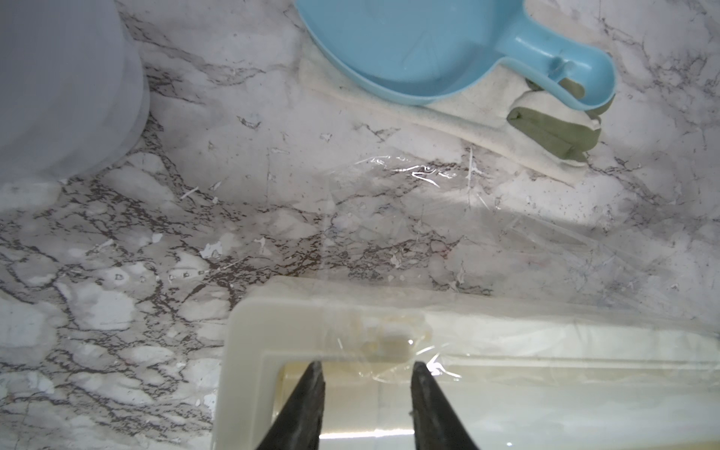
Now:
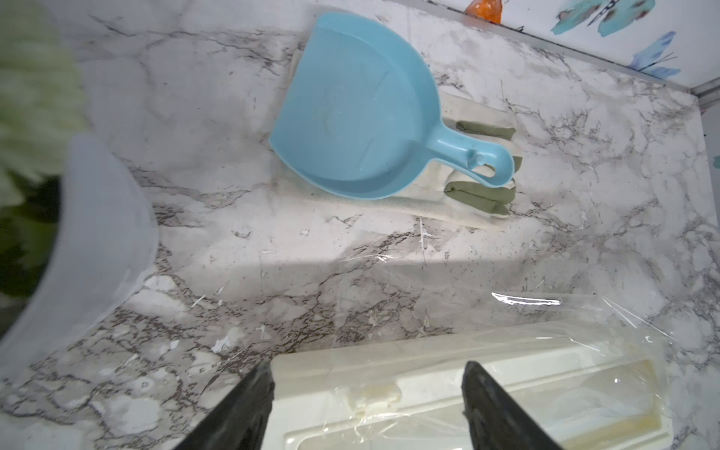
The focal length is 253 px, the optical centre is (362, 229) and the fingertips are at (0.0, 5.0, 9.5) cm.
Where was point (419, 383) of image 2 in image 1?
[456, 329]
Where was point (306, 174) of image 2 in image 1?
[337, 57]
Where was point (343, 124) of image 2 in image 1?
[391, 3]
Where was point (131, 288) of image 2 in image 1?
[111, 159]
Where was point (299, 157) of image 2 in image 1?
[331, 35]
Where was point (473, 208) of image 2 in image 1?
[541, 147]
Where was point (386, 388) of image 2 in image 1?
[411, 321]
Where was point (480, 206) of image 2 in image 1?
[551, 147]
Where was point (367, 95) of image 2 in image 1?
out of view
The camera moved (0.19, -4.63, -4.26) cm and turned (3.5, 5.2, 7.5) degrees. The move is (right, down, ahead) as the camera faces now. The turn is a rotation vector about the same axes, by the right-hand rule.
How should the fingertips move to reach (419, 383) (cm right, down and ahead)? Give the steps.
In image 1: (456, 329)
Lens distortion: small, but non-square pixels can throw off triangulation
Depth ≈ 15.9 cm
Right of the camera ≈ 3.5 cm
Down from the camera ≈ 9.1 cm
Offset = (right, down, depth) - fingertips = (3.5, 9.1, 15.9) - (0.0, 5.0, 9.5) = (3.5, 4.1, 6.4) cm
Is that point where the fingertips would close? no
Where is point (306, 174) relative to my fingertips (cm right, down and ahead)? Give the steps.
In image 1: (337, 57)
Lens distortion: small
Corrected for the turn = (337, 57) rotated by (-3.5, -5.2, -7.5) degrees = (294, 82)
Shift in y = 82 - 174 = -92 px
Pixels from centre = 82 - 229 = -147 px
Depth = (focal length × move down - pixels from centre × move ahead) / shift = (253 × (-4.63) - (-147) × (-4.26)) / (-92) = (-1171.39 - 626.22) / (-92) = -1797.61 / (-92) = 19.5 cm
Right of the camera ≈ -4.4 cm
Down from the camera ≈ -4.0 cm
Offset = (right, down, depth) - fingertips = (-4.4, -4.0, 19.5) - (0.0, 5.0, 9.5) = (-4.4, -9.0, 10.0) cm
Is that point where the fingertips would close? no
